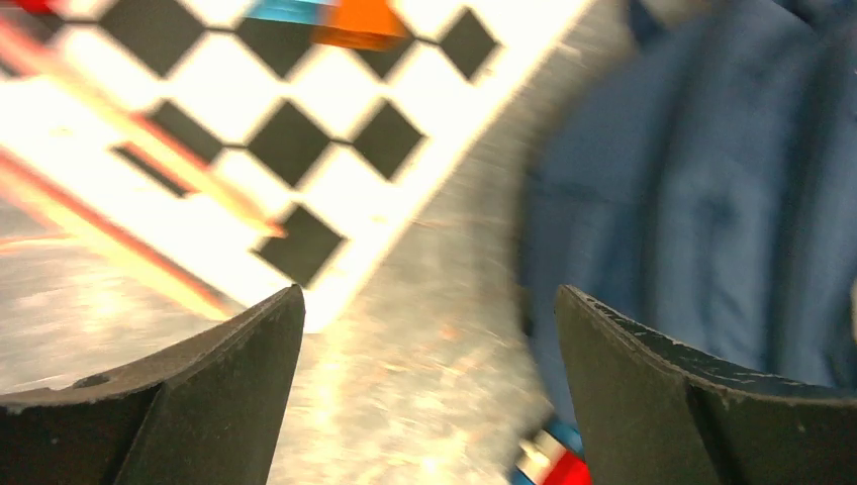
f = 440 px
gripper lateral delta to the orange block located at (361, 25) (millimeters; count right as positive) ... -31
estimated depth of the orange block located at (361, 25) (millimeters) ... 195
